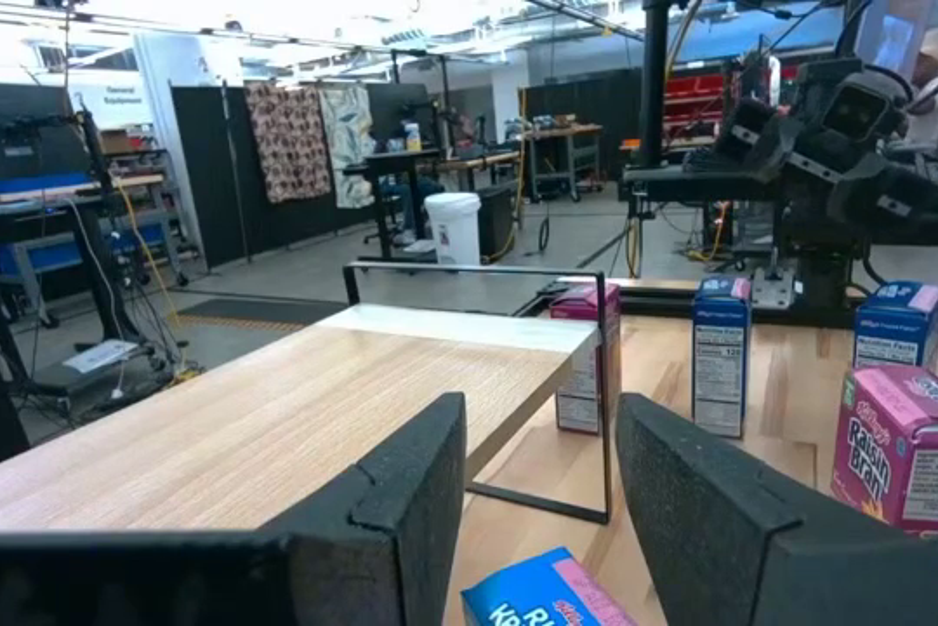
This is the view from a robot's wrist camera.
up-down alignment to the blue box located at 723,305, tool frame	3 in down.
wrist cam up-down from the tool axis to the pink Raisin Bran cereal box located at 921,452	3 in down.
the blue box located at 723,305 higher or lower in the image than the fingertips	Higher.
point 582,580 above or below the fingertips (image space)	Below.
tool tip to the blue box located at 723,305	15 in.
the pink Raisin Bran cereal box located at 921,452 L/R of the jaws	Right.
